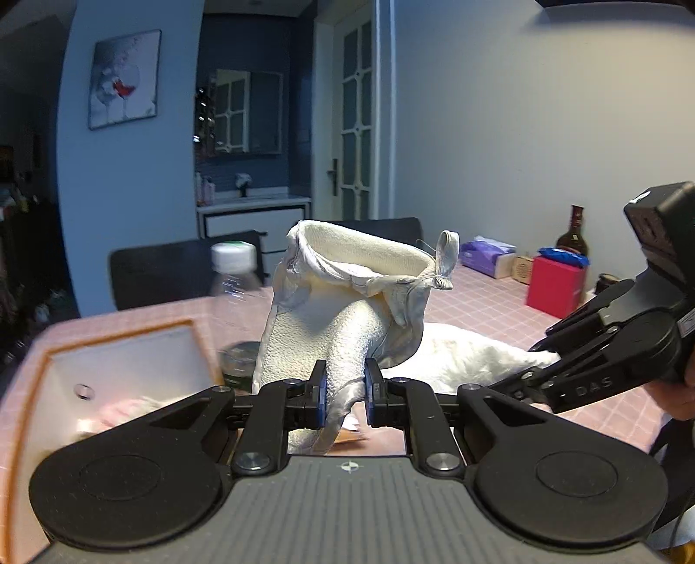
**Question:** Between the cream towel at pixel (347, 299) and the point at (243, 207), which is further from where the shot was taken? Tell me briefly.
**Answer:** It's the point at (243, 207).

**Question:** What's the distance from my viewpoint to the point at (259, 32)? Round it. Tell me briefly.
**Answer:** The camera is 2.0 metres from the point at (259, 32).

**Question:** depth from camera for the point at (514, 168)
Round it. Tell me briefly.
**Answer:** Roughly 0.9 metres.

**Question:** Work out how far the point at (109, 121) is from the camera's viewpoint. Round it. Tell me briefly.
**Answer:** Roughly 1.3 metres.

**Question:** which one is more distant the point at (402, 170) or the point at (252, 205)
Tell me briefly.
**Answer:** The point at (252, 205), I'd say.

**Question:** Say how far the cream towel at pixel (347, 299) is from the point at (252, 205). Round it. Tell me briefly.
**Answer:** Approximately 2.1 metres.

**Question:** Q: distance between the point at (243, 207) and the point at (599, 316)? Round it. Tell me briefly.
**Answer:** Roughly 2.2 metres in a straight line.

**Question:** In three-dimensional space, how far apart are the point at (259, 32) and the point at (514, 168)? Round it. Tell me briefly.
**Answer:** Estimated: 2.4 metres.

